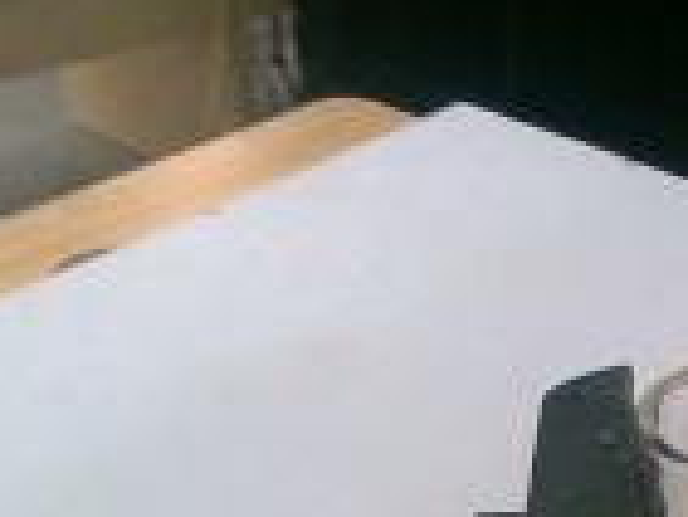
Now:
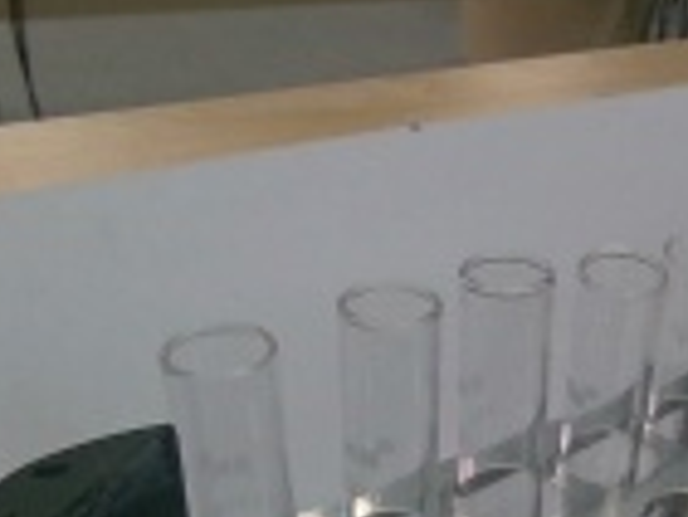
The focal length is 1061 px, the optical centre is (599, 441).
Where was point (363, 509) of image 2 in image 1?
out of view
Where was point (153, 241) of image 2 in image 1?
out of view
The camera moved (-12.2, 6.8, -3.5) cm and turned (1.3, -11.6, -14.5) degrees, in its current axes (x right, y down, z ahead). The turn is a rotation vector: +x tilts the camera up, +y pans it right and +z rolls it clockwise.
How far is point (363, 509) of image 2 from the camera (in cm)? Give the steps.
Same point in image 1: out of view, so can't triangulate
Depth by eye: about 16.7 cm
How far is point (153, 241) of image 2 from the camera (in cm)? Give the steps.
Same point in image 1: out of view, so can't triangulate
Depth by eye: about 37.1 cm
